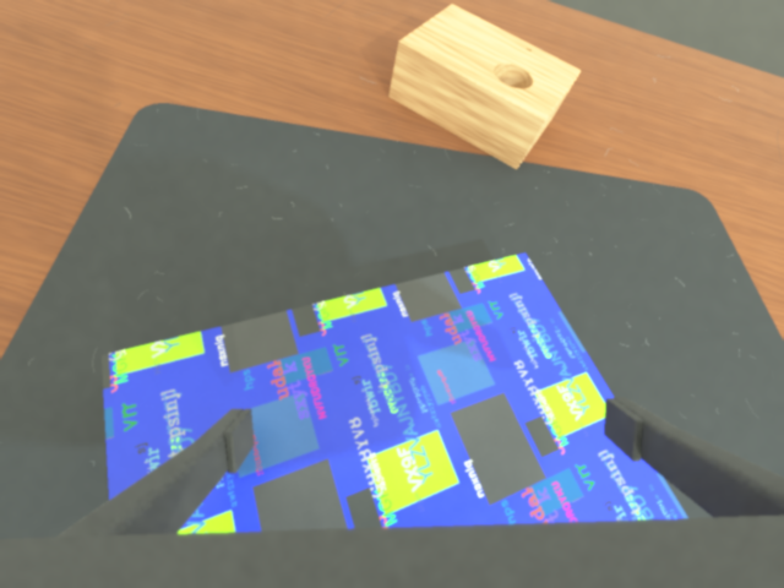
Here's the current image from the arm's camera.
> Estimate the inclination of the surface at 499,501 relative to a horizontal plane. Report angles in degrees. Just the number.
0
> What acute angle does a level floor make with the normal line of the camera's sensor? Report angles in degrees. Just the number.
59
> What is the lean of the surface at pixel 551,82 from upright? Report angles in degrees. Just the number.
90
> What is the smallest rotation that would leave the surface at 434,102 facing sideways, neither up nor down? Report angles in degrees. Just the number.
0
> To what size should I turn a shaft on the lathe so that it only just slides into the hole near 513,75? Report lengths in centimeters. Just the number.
2.6
